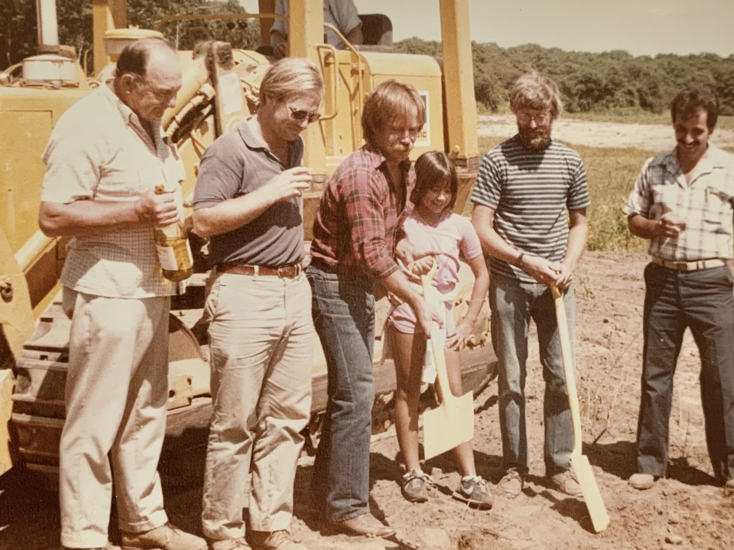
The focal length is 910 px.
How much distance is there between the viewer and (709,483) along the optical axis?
4.51 metres

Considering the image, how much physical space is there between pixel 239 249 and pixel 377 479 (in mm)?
1792

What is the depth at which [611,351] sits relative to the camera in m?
6.86

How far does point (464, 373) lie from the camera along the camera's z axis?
17.1 feet

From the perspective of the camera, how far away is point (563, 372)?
434 centimetres

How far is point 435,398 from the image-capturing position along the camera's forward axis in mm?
5117

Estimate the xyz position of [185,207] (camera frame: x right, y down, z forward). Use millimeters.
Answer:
(-935, -349, 4703)

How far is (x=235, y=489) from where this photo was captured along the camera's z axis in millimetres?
3414

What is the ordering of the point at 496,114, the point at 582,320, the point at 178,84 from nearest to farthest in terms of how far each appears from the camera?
the point at 178,84 < the point at 582,320 < the point at 496,114

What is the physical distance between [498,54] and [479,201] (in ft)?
25.5

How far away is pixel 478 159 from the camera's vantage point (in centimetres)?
593

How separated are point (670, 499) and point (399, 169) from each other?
6.77 ft

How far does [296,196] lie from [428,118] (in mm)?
2642

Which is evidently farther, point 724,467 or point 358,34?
point 358,34

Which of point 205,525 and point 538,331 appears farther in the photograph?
point 538,331

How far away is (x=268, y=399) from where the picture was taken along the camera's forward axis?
136 inches

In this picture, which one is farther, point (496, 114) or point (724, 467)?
point (496, 114)

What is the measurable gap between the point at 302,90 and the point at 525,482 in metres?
2.39

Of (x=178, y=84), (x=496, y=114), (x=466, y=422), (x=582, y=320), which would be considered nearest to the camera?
(x=178, y=84)

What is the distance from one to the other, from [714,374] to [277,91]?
2.56 m

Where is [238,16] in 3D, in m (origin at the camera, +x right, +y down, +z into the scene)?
(-0.72, -1.46, 5.14)

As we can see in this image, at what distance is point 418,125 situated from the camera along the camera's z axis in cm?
352

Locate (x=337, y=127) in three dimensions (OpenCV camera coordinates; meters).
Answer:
(-0.16, -0.83, 5.12)
